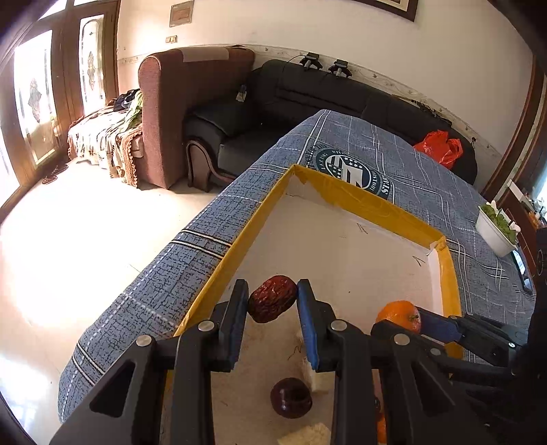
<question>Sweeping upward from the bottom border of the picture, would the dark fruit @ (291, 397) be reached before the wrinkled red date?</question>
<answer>Yes.</answer>
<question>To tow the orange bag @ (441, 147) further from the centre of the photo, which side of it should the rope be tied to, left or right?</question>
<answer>Right.</answer>
